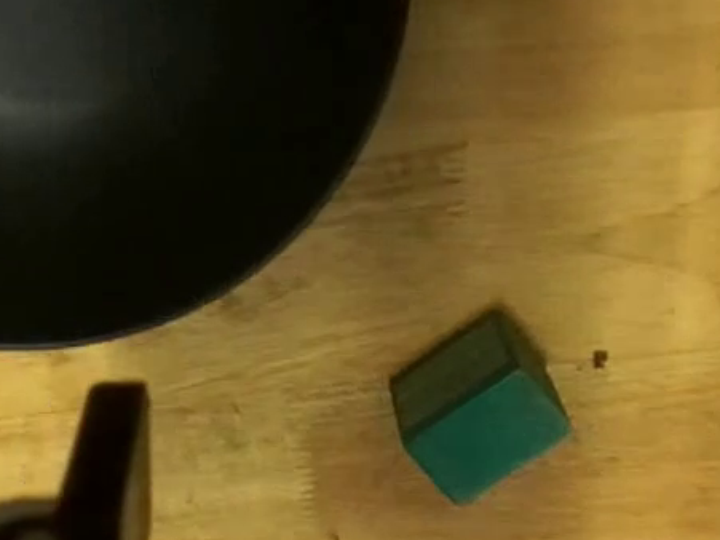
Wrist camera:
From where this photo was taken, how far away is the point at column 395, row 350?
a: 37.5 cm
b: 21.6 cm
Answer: a: 37.5 cm
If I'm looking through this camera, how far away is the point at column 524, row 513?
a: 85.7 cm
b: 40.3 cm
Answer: b: 40.3 cm
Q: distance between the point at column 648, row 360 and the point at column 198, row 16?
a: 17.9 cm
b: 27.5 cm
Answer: a: 17.9 cm
